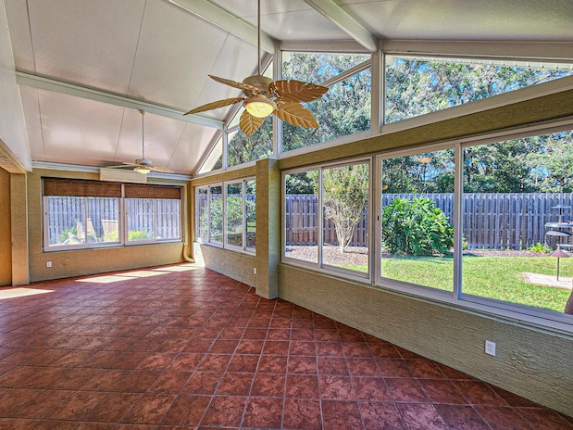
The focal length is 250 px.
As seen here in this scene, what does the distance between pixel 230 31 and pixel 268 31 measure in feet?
2.31

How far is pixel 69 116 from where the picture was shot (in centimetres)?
439

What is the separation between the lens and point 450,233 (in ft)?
8.37

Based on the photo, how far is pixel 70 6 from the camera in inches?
114

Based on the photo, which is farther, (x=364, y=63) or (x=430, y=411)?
(x=364, y=63)

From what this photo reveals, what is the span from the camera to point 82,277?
220 inches

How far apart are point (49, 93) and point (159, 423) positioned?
4.81 meters

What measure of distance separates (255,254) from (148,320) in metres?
2.06

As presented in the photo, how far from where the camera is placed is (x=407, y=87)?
9.34ft

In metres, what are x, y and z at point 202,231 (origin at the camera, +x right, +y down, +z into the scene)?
(-2.27, 0.43, 6.83)

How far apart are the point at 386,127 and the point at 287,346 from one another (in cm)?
271

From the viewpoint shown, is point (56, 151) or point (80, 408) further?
point (56, 151)

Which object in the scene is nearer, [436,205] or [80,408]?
[80,408]

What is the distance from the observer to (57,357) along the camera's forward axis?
2597 mm

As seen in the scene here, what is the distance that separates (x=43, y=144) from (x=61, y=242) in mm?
2143

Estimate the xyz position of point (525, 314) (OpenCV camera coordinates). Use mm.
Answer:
(1965, 817, 2120)

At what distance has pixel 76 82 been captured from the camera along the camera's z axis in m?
3.87

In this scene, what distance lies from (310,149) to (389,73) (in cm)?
136

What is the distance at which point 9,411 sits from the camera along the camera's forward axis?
1911mm

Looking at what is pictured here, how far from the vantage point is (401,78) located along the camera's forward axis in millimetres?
2893

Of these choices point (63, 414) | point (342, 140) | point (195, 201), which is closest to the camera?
point (63, 414)

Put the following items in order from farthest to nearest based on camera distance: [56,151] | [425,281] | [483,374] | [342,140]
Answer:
[56,151]
[342,140]
[425,281]
[483,374]

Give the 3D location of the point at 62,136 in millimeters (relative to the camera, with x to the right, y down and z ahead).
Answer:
(-4235, -1482, 4752)
